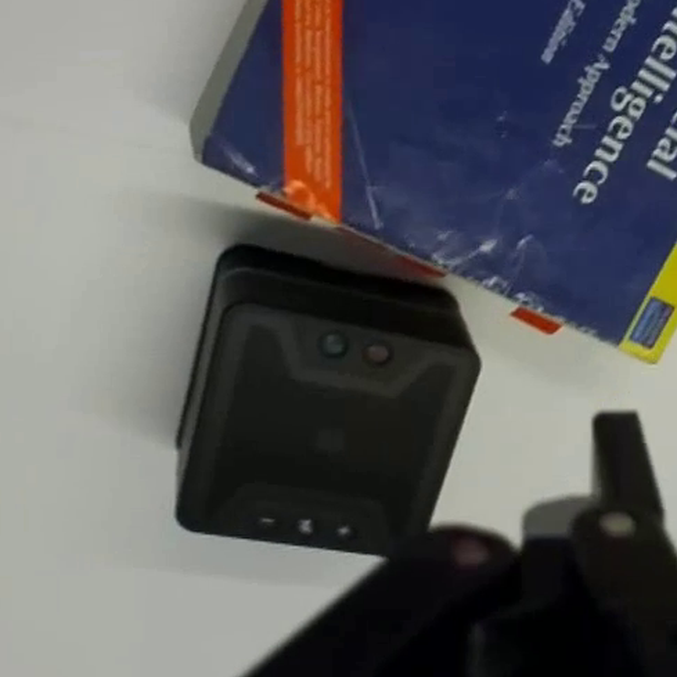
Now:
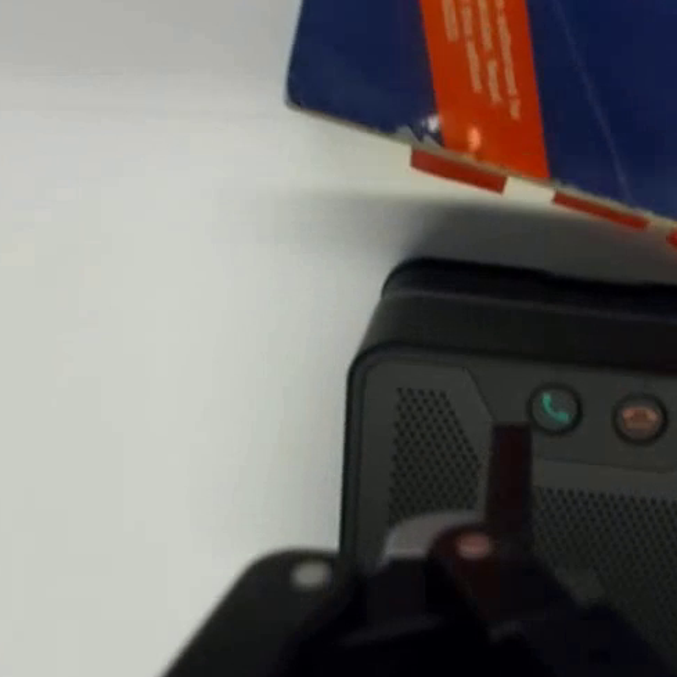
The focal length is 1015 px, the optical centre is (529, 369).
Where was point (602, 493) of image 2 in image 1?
[352, 392]
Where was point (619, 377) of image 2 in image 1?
[369, 331]
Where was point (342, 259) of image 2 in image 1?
[193, 239]
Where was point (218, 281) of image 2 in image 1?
[108, 244]
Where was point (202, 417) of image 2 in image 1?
[81, 328]
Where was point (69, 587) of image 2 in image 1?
out of view
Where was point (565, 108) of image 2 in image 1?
[354, 187]
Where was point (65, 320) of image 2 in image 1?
out of view
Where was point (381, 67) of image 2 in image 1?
[257, 152]
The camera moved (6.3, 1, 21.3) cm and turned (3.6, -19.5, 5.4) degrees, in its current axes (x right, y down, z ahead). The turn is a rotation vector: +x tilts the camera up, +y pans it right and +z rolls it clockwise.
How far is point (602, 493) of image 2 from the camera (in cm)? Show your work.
Same point in image 1: (352, 392)
Lens distortion: small
Without the rotation = (352, 392) rotated by (-3.6, 19.5, -5.4) degrees = (706, 457)
Disparity in x = 706 - 602 = 104 px
Pixels from centre = 706 - 529 = 177 px
Depth = (focal length * move right - pixels from centre * move ahead) / disparity = (1015 * 6.3 - 177 * 21.3) / 104 = (6394.5 - 3770.1) / 104 = 2624.4 / 104 = 25.2 cm
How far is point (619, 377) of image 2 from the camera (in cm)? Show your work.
Same point in image 1: (369, 331)
Lens distortion: small
Without the rotation = (369, 331) rotated by (-3.6, 19.5, -5.4) degrees = (718, 394)
Disparity in x = 718 - 619 = 99 px
Pixels from centre = 718 - 529 = 189 px
Depth = (focal length * move right - pixels from centre * move ahead) / disparity = (1015 * 6.3 - 189 * 21.3) / 99 = (6394.5 - 4025.7) / 99 = 2368.8 / 99 = 23.9 cm
